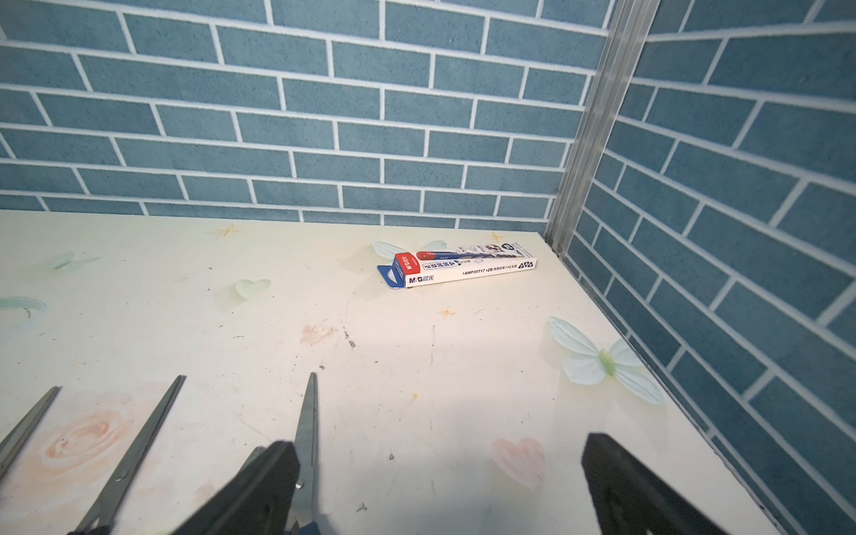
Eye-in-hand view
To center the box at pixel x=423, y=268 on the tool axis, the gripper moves 1.0cm left and 6.4cm down.
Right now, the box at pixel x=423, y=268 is 26.4cm from the gripper tips.
